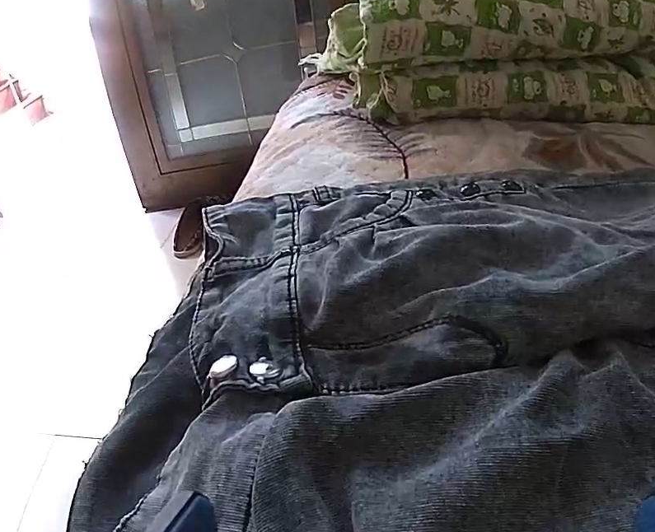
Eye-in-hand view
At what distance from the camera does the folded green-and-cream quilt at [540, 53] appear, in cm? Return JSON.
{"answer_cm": 43.2}
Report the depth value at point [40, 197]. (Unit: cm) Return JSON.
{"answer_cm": 174.7}
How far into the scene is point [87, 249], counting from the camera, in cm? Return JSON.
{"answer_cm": 134.1}
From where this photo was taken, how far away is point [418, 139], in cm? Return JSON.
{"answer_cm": 45.5}
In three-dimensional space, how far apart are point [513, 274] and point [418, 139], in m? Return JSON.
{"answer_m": 0.252}
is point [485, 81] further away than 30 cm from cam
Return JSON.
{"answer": true}
